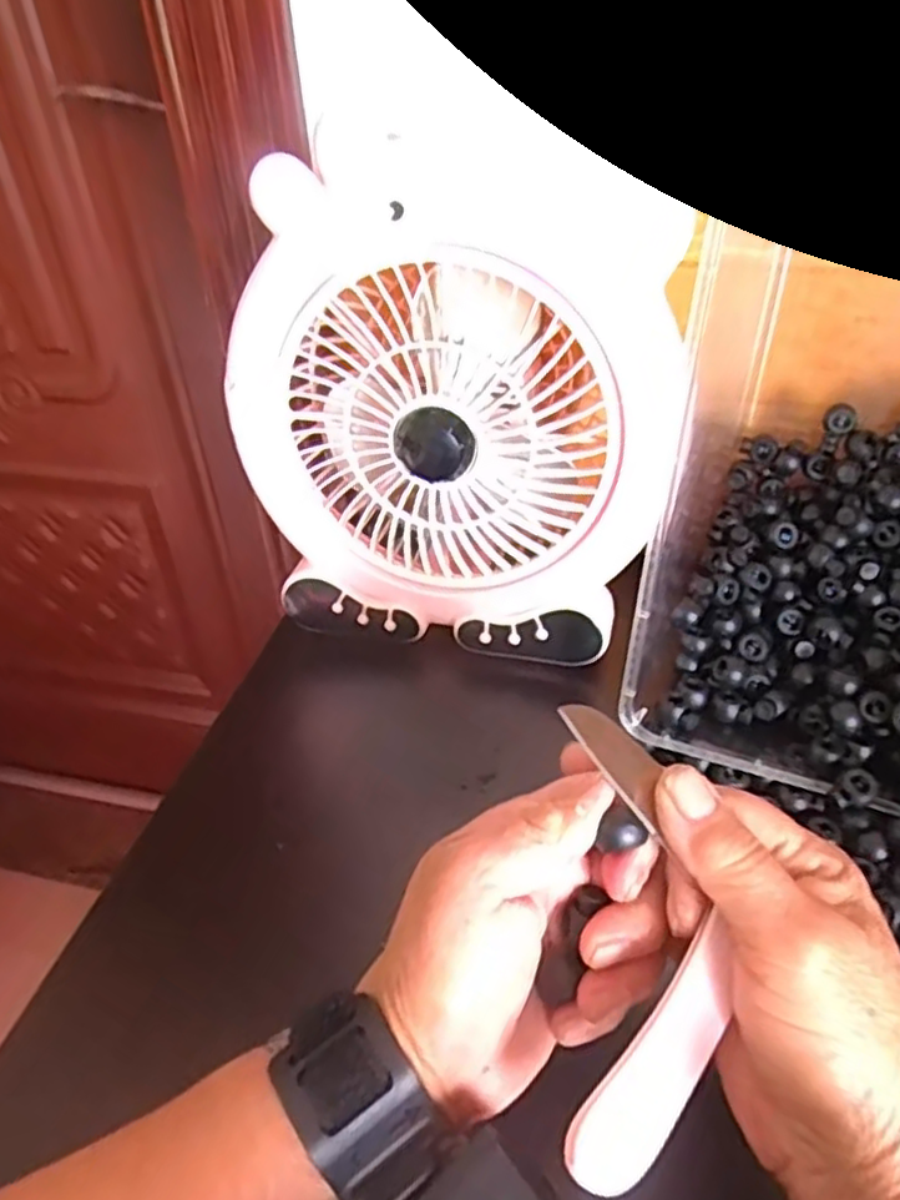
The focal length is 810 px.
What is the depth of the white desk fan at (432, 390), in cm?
44.1
